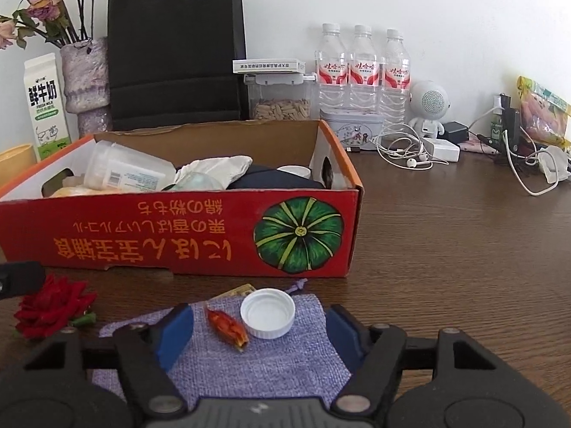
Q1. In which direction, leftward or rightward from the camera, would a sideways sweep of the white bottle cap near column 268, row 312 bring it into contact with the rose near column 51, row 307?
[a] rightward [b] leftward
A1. b

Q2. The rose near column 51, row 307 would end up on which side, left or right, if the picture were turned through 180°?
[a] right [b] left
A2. a

